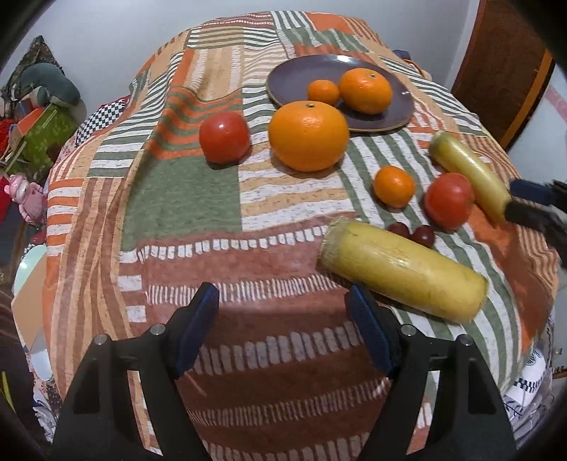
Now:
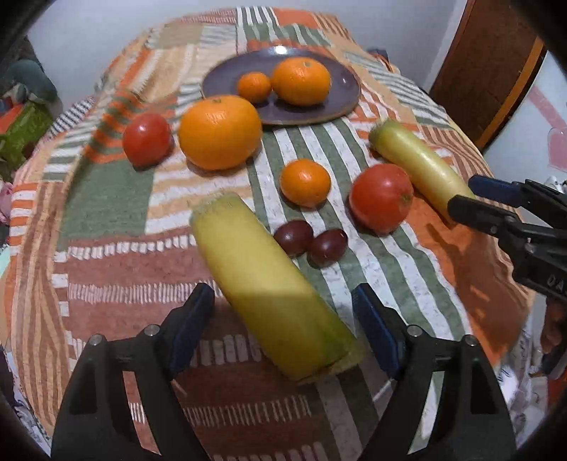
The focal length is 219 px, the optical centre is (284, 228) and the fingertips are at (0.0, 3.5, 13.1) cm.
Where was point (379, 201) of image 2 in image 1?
[451, 204]
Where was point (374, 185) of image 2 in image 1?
[447, 191]
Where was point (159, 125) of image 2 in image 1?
[238, 123]
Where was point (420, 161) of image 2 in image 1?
[473, 169]
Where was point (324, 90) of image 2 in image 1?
[388, 101]
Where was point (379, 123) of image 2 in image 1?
[436, 135]
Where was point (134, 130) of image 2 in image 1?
[212, 127]
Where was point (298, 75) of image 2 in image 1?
[366, 86]
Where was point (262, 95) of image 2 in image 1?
[331, 101]
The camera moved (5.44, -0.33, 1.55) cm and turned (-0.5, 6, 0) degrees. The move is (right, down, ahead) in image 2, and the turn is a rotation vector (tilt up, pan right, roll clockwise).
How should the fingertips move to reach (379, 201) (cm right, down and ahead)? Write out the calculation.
In image 1: (451, 204)
Lens distortion: too large to triangulate
Estimated depth ≈ 12.1 cm
Right of the camera ≈ 5.7 cm
Down from the camera ≈ -1.6 cm
From the fingertips = (right, down, depth) - fingertips = (5.7, -1.6, 12.1) - (0.0, 3.5, 13.1) = (5.7, -5.1, -1.0) cm
Between the fingers? no
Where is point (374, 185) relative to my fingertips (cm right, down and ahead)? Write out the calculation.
In image 1: (447, 191)
Lens distortion: too large to triangulate
Estimated depth ≈ 12.3 cm
Right of the camera ≈ 5.5 cm
Down from the camera ≈ -2.7 cm
From the fingertips = (right, down, depth) - fingertips = (5.5, -2.7, 12.3) - (0.0, 3.5, 13.1) = (5.5, -6.2, -0.8) cm
Between the fingers? no
